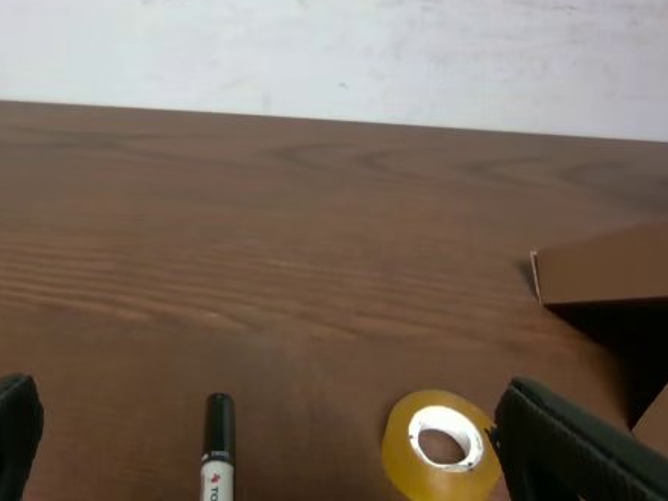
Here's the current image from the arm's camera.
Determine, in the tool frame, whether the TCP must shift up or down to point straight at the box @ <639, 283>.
In the gripper's own frame, pointing straight at the box @ <639, 283> requires the gripper to move down.
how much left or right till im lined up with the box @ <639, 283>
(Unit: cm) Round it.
Should be 20 cm right.
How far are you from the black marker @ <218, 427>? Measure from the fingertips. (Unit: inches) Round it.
Something like 7 in.
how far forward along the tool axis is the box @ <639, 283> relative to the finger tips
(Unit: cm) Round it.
15 cm or so.
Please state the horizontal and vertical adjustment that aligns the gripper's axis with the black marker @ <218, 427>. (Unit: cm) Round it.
Move the gripper 2 cm left and 12 cm down.
